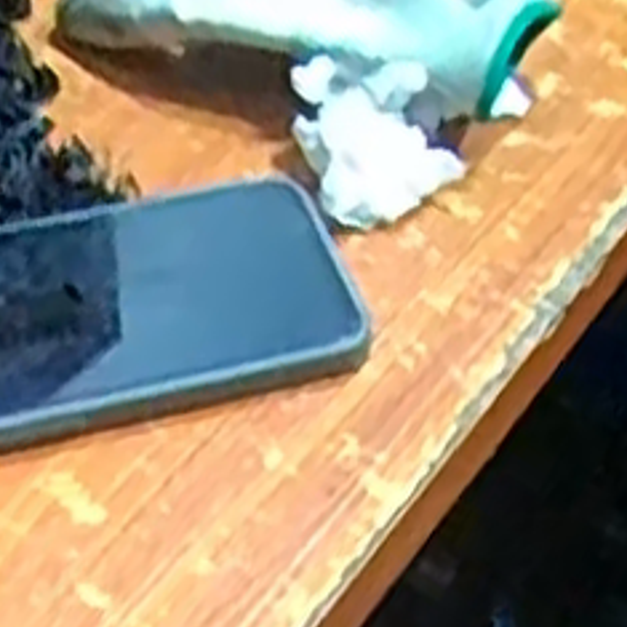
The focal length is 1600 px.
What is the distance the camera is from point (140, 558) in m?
0.402

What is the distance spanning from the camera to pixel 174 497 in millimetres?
414

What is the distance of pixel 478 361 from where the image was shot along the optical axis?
45.2 centimetres

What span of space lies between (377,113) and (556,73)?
89mm

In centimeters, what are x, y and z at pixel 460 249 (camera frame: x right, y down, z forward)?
(4.5, -1.9, 48.6)

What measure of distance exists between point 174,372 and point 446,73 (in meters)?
0.130

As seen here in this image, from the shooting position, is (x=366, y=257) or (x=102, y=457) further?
(x=366, y=257)

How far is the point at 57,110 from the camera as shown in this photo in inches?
20.66

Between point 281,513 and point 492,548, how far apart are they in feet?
1.437

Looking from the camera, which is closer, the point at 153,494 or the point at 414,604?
the point at 153,494

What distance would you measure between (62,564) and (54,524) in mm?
12

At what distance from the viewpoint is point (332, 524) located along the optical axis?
408 mm

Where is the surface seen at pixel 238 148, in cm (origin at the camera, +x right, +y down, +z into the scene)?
(-2.4, -5.3, 52.2)

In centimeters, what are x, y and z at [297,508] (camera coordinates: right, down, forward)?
(-0.4, 5.0, 41.2)

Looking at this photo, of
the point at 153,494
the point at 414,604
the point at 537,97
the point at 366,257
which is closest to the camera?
the point at 153,494

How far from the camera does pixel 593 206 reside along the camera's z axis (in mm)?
499

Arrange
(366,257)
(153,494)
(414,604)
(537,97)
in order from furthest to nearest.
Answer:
(414,604)
(537,97)
(366,257)
(153,494)

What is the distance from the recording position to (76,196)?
496 millimetres

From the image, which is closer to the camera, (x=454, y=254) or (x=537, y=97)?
(x=454, y=254)

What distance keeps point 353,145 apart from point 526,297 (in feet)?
0.235

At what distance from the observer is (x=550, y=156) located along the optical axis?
0.520 metres

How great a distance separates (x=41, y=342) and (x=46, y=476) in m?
0.041

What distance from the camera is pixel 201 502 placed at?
1.355ft
